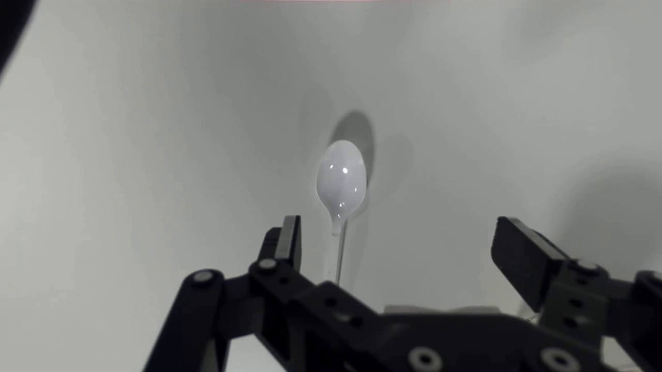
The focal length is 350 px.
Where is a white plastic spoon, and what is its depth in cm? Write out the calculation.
Pixel: (341, 178)
Opposite edges: (341, 140), (341, 264)
Size in pixels = 264 - 140 = 124 px
True size ≈ 9.3 cm
Distance = focal length * true size / size in pixels = 350 * 9.3 / 124 = 26.3 cm
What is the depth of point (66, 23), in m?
0.27
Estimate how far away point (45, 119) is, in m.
0.28
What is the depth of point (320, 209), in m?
0.27
